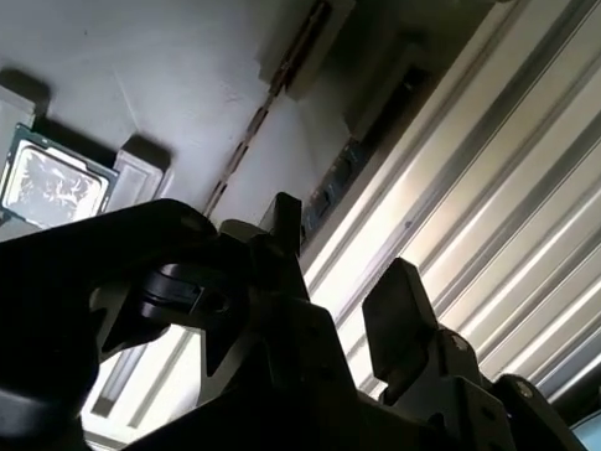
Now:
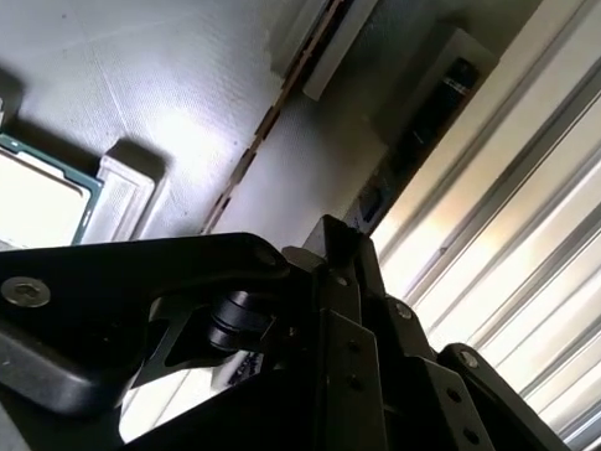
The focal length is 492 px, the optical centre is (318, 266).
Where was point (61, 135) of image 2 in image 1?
[82, 133]
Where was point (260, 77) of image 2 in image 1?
[251, 83]
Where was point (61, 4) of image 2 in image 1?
[83, 24]
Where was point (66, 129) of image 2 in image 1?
[86, 128]
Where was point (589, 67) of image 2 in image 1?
[525, 70]
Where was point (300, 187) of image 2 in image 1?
[286, 174]
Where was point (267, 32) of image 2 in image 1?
[255, 45]
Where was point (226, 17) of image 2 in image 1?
[221, 33]
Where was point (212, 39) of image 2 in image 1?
[210, 51]
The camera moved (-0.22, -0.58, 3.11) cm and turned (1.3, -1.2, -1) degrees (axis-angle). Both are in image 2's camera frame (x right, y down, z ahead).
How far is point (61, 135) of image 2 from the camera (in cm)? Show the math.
In image 1: (82, 133)
Lens distortion: small
Without the rotation = (82, 133) rotated by (-1.3, 1.2, 1) degrees = (98, 142)
Parallax in x = 98 - 61 = 37 px
Pixels from centre = 98 - 318 = -220 px
Depth = (focal length · move right - pixels from centre · move ahead) / parallax = (492 · (-0.22) - (-220) · 3.11) / 37 = (-108.24 - (-684.2)) / 37 = 575.96 / 37 = 15.6 cm
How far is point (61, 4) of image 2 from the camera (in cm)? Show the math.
In image 1: (83, 24)
Lens distortion: small
Without the rotation = (83, 24) rotated by (-1.3, 1.2, 1) degrees = (102, 36)
Parallax in x = 102 - 61 = 41 px
Pixels from centre = 102 - 318 = -216 px
Depth = (focal length · move right - pixels from centre · move ahead) / parallax = (492 · (-0.22) - (-216) · 3.11) / 41 = (-108.24 - (-671.76)) / 41 = 563.52 / 41 = 13.7 cm
